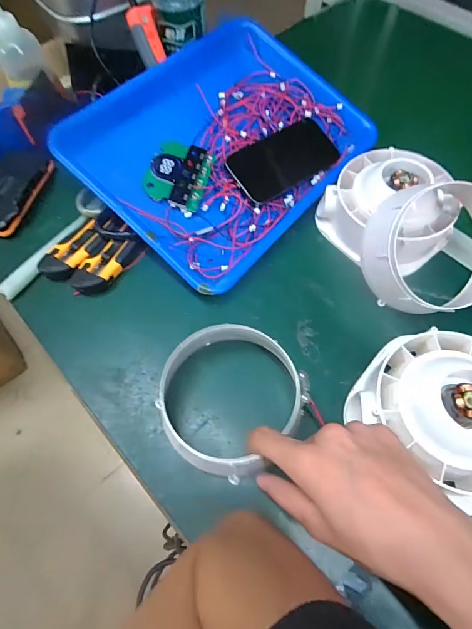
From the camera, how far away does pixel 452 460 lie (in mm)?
275

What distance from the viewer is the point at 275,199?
0.44m

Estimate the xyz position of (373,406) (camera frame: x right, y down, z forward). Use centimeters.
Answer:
(11.3, 7.6, 29.8)

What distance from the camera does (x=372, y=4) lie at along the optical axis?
2.409 feet

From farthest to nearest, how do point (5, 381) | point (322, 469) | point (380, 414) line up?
point (5, 381)
point (380, 414)
point (322, 469)

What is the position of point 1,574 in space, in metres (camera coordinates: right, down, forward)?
(-0.589, 0.654, 0.898)

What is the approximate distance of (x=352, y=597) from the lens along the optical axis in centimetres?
27.3

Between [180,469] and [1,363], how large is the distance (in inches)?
37.18

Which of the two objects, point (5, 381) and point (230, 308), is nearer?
point (230, 308)

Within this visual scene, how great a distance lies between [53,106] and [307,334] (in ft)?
1.45

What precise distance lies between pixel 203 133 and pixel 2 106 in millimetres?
249

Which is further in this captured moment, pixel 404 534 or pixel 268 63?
pixel 268 63

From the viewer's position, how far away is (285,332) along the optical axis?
36.7 cm

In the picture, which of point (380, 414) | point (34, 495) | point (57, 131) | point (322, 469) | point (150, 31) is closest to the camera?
point (322, 469)

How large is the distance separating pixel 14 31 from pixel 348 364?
0.55 m

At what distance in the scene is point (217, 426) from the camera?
1.091 ft

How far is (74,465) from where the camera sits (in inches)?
40.78

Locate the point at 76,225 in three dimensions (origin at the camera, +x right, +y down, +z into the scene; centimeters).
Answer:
(-18.4, -10.3, 41.7)

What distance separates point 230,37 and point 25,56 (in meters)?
0.26

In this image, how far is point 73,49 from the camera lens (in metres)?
0.49

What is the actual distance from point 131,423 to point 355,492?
20.7 centimetres

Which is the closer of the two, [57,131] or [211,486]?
[211,486]

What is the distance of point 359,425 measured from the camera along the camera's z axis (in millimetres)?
244
